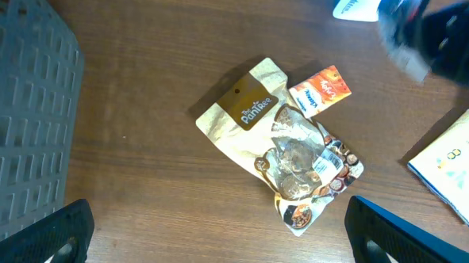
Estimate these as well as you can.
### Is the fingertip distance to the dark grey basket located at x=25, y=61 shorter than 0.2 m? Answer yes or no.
no

